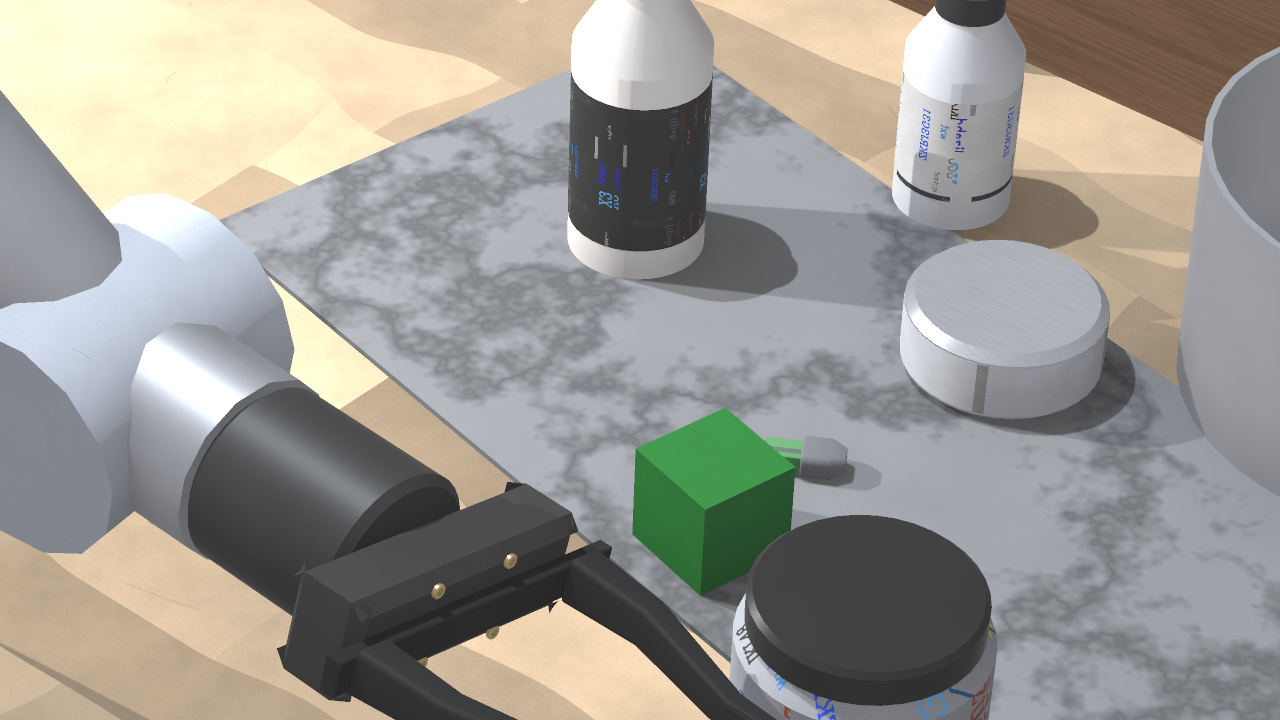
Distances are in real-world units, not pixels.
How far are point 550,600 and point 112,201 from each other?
506 millimetres

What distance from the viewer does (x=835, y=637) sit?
3.853 ft

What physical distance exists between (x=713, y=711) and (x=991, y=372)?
0.39m

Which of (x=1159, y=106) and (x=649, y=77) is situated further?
(x=1159, y=106)

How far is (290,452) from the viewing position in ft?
3.71

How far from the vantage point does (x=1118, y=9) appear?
347.5 cm

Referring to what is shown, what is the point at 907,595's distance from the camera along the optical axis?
119.1 cm

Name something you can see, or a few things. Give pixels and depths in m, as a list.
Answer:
- block (711, 499): 1.373 m
- can (1004, 329): 1.475 m

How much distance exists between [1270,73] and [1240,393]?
14.5cm

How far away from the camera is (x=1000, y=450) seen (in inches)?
57.87

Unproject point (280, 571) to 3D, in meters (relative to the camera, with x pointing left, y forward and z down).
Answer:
(0.112, 1.125, 0.066)

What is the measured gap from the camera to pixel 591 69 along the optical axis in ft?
4.91

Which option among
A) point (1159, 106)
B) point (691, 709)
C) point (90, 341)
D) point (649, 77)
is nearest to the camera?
point (90, 341)

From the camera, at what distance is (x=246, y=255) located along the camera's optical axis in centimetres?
119.9

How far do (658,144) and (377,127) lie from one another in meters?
0.18

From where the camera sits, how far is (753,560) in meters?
1.41

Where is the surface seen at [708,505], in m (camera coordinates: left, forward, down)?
(-0.026, 1.370, 0.055)

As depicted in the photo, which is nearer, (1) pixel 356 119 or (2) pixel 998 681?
(2) pixel 998 681
